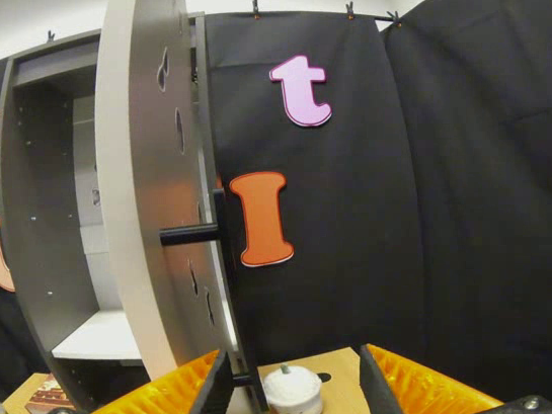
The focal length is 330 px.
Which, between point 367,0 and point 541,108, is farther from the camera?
point 367,0

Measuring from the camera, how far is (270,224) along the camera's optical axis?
2.514ft

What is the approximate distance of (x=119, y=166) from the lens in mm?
105

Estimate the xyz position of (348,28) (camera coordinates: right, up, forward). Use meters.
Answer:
(0.210, 0.601, 0.811)

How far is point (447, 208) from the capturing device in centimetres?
79.8

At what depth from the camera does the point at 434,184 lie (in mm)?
823

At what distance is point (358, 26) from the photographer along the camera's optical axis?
32.17 inches

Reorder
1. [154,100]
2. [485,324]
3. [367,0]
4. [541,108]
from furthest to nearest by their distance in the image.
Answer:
1. [367,0]
2. [485,324]
3. [541,108]
4. [154,100]

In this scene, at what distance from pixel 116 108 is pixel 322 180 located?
27.93 inches

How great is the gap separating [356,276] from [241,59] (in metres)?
0.705

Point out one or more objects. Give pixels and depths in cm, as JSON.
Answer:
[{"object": "cabinet door", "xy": [146, 165], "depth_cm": 12.8}]

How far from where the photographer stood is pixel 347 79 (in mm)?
805

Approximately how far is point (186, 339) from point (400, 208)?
0.787 m

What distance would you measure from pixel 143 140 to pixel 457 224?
84.5 centimetres

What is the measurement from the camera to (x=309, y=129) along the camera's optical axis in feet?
2.571

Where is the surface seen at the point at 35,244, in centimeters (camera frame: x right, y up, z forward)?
(-42.6, -7.6, 45.6)

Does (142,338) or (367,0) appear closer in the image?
(142,338)

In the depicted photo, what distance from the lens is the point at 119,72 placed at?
0.102 meters
